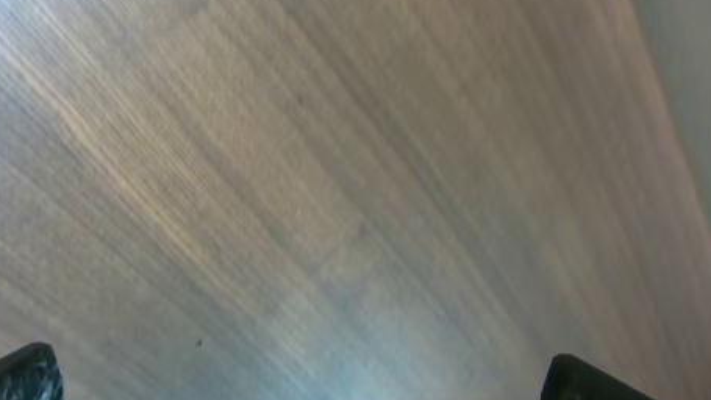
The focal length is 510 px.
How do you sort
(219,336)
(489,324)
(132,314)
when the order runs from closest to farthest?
1. (132,314)
2. (219,336)
3. (489,324)

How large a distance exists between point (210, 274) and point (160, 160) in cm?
7.2

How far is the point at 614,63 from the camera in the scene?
422 mm

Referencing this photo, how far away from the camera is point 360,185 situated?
1.077 ft

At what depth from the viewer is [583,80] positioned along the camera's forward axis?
409mm

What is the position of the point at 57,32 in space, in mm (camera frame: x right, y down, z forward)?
(-144, -81, 231)

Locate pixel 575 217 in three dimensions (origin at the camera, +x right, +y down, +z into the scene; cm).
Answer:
(17.9, 1.5, 43.3)

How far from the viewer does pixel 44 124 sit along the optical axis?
235 mm

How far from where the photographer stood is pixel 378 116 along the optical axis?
32.6 centimetres

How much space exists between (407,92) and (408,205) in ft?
0.246

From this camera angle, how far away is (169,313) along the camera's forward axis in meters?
0.282

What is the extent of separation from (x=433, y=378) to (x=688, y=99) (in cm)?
32.5

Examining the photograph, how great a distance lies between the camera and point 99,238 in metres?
0.256

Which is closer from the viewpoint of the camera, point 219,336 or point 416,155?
point 219,336

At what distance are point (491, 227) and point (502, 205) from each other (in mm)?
19

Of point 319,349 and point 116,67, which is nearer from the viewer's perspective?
point 116,67

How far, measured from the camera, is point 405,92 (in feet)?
1.092

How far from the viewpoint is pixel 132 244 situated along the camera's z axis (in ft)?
0.871

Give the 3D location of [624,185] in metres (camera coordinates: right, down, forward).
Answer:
(0.228, -0.013, 0.454)

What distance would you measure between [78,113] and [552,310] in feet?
1.264

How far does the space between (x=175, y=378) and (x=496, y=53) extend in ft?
0.983

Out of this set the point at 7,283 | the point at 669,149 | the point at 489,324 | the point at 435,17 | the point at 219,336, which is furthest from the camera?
the point at 669,149

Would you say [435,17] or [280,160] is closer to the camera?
[280,160]
